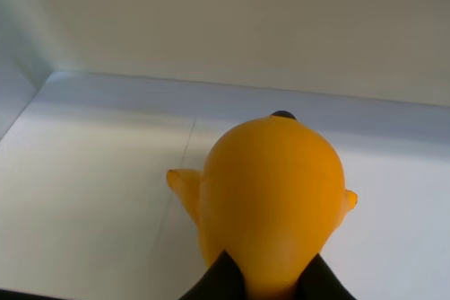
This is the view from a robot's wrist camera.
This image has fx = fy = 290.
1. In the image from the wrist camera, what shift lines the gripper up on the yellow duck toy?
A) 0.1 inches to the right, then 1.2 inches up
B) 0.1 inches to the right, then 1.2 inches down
A)
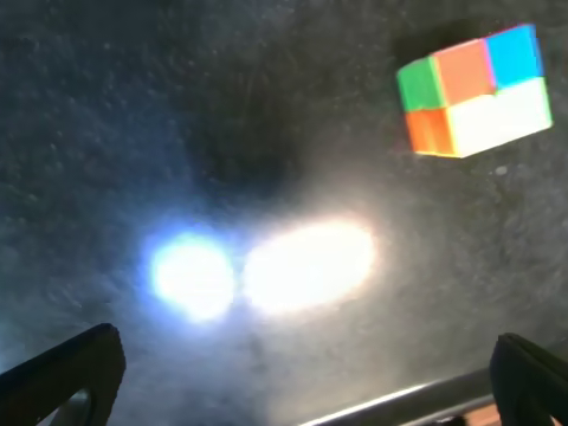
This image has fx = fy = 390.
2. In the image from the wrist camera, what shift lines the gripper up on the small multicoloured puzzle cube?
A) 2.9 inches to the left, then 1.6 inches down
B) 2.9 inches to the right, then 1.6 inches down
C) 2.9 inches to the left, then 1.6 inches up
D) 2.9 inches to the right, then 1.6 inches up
D)
